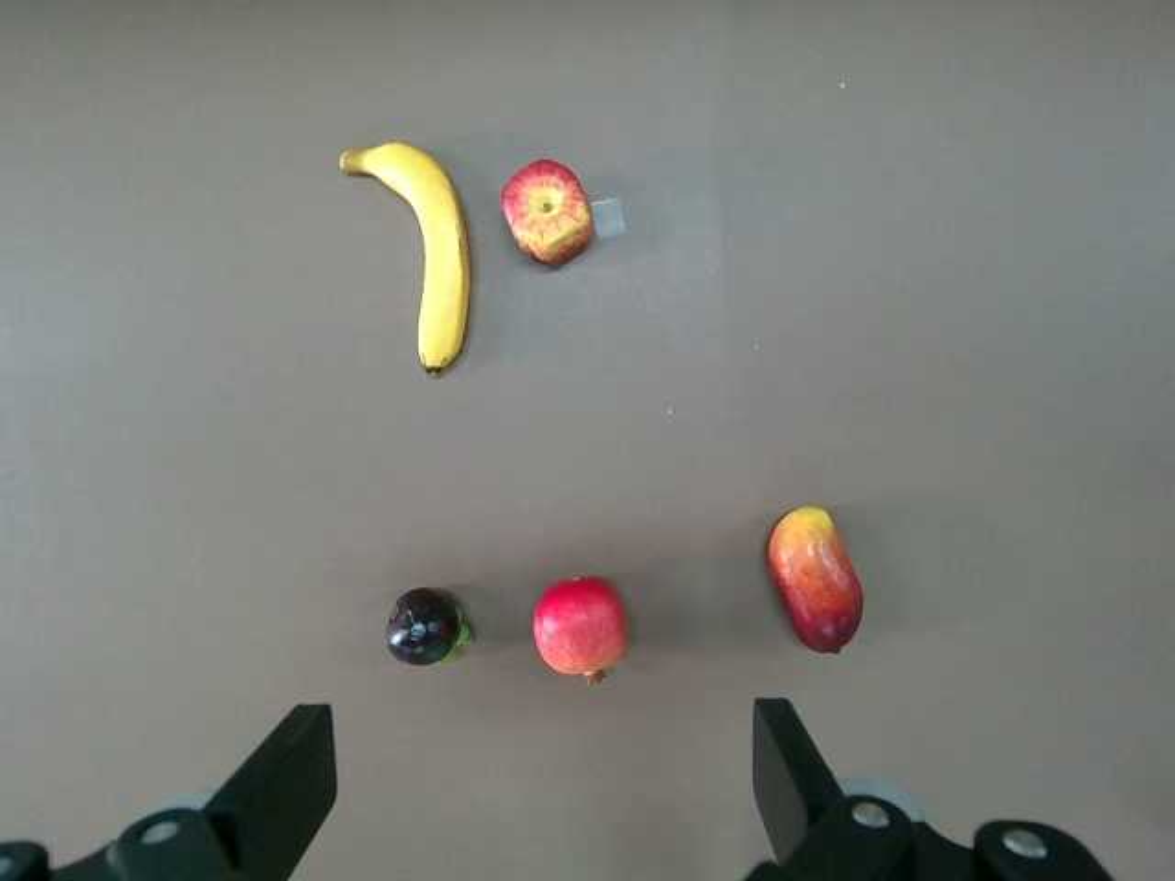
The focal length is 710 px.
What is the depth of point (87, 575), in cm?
62.8
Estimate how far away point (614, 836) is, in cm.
64.9
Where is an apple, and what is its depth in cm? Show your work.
Location: (544, 200)
Edge pixels: (525, 167), (570, 257)
Size in the image = sqrt((570 - 525)^2 + (257 - 167)^2) = 101 px
Real size: about 7.3 cm
Depth = focal length * real size / size in the image = 710 * 7.3 / 101 = 51.3 cm
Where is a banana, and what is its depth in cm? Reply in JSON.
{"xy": [410, 173], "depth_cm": 55.6}
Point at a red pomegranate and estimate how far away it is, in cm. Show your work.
Location: (581, 628)
Edge pixels: (579, 579), (579, 674)
Size in the image = 674 - 579 = 95 px
Real size: about 7.5 cm
Depth = focal length * real size / size in the image = 710 * 7.5 / 95 = 56.1 cm
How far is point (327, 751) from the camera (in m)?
0.16
